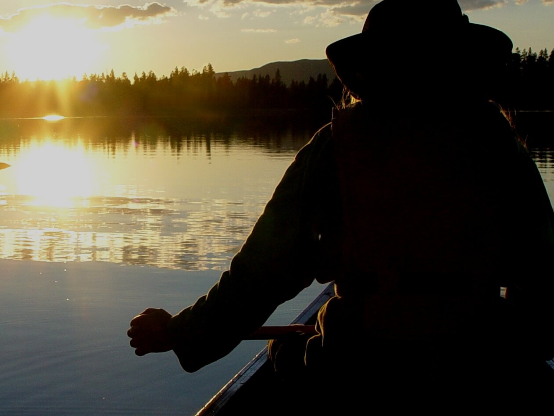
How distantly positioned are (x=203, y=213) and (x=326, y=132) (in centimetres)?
1361

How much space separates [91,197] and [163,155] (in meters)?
16.1

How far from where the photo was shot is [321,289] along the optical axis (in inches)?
373

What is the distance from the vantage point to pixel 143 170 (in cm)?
2738

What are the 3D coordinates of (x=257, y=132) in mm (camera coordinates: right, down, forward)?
(-1626, -6157, 65685)

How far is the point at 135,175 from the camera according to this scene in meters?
25.5

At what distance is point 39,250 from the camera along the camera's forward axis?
11.9m

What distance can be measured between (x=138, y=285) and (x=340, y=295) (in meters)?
7.33

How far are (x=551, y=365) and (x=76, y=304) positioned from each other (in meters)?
5.21

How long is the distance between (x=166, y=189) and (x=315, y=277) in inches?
732

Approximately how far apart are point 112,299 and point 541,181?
7.16 meters

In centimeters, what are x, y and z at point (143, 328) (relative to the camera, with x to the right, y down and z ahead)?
(-47, 42, 277)

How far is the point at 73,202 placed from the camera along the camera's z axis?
1805 cm

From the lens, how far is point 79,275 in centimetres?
1010

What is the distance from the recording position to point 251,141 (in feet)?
158

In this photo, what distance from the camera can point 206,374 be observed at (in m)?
6.68

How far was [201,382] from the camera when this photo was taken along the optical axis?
6446 millimetres

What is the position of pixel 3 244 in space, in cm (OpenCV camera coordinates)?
(-429, 57, 1230)
